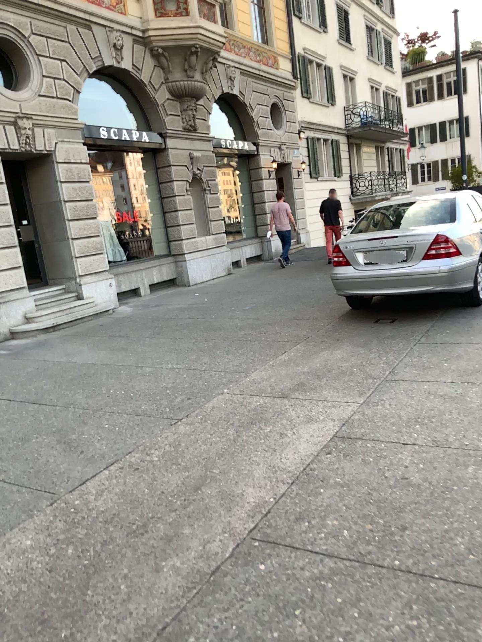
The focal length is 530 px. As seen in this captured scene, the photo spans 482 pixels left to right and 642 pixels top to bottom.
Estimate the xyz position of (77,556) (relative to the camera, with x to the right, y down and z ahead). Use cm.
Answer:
(-78, 112, 252)

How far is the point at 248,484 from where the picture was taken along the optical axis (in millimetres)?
2963

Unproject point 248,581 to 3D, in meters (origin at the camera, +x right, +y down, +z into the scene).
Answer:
(0.03, 1.07, 2.17)

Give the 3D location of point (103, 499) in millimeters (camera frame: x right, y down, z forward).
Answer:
(-785, 1018, 3014)

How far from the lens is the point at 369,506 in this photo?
2.57m

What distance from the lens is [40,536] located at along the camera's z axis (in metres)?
2.73

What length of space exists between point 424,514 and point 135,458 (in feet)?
6.06

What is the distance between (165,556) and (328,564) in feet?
2.43

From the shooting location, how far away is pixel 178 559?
2.38 metres

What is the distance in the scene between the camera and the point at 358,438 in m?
3.31

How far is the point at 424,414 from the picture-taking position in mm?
3527

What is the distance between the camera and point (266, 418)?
390cm

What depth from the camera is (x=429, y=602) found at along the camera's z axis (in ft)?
6.32

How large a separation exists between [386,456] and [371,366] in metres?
1.76

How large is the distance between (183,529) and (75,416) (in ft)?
6.91

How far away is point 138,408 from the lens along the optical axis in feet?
14.5
